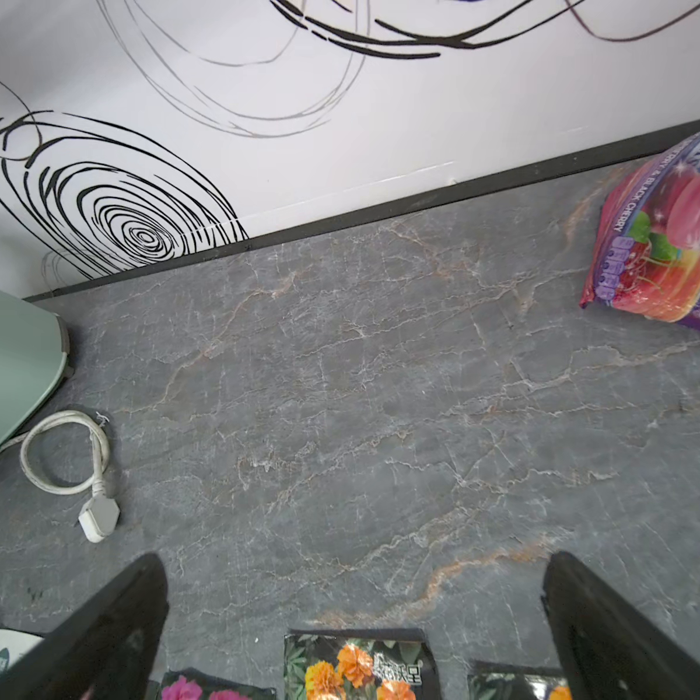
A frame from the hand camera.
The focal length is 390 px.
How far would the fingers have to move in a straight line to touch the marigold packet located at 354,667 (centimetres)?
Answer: roughly 21.9 centimetres
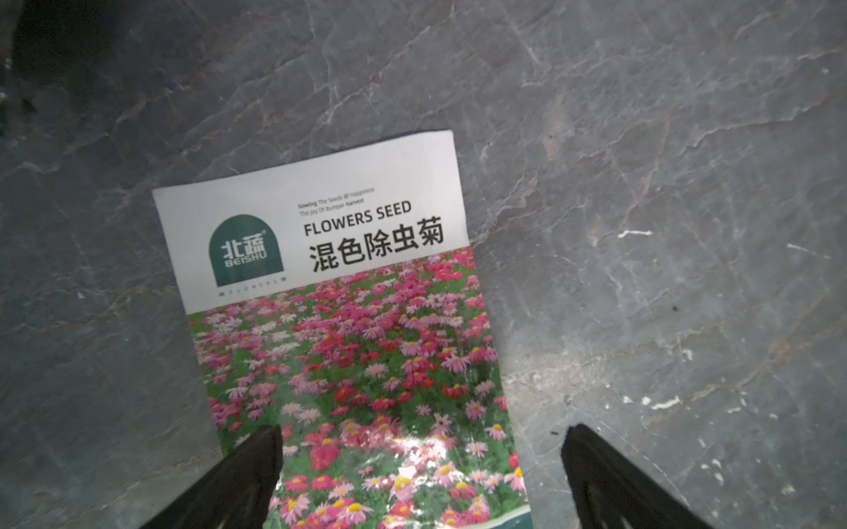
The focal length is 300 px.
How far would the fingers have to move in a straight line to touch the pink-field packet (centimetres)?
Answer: roughly 4.7 centimetres
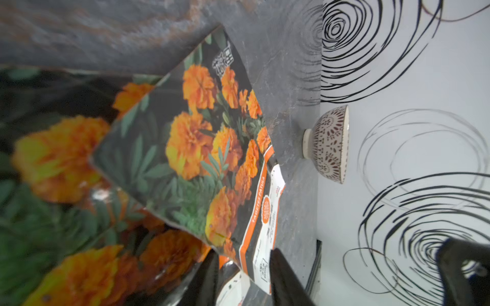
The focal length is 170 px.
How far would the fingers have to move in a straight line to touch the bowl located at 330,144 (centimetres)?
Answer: roughly 19.0 centimetres
